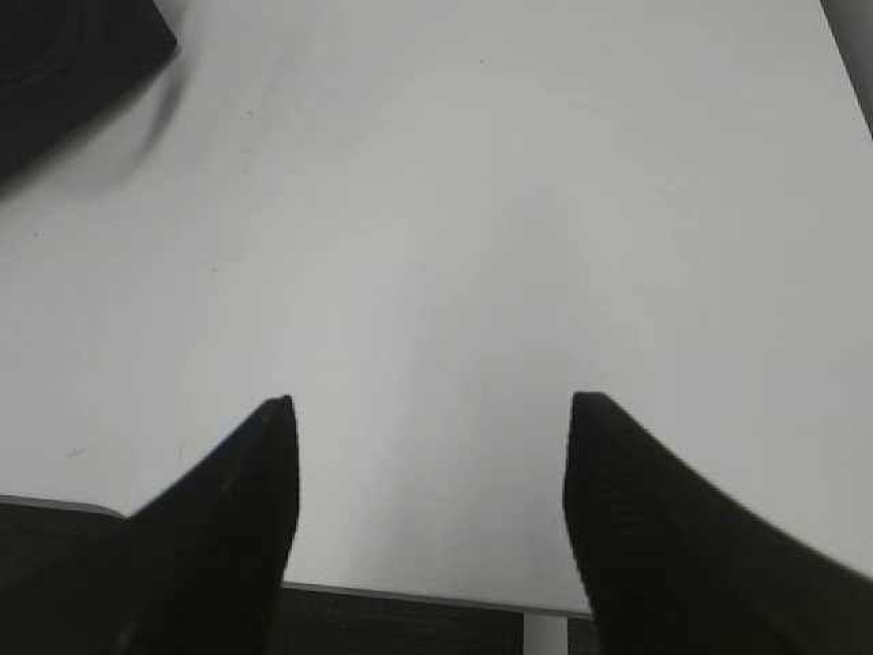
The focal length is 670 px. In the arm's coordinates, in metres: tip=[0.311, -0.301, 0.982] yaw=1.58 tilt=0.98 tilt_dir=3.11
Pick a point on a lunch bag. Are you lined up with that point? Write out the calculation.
Lunch bag: at (68, 56)
Spot straight below the gripper: (397, 608)
Offset right in the image ≈ -0.186 m
Offset up in the image ≈ 0.271 m
Image right, in the arm's axes = (cos(yaw), sin(yaw)) = (cos(1.58), sin(1.58)) = (-0.009, 1.000)
Image up, in the arm's axes = (-sin(yaw), cos(yaw)) = (-1.000, -0.009)
Move = offset right × image right + offset up × image up = -0.186 × (-0.009, 1.000) + 0.271 × (-1.000, -0.009) = (-0.269, -0.188) m
New position = tip + move = (0.311, -0.301) + (-0.269, -0.188) = (0.042, -0.489) m
Length of the move = √((-0.269)² + (-0.188)²) = 0.328 m
Lined up (within 0.02 m)? 0.328 ≥ 0.02, so no
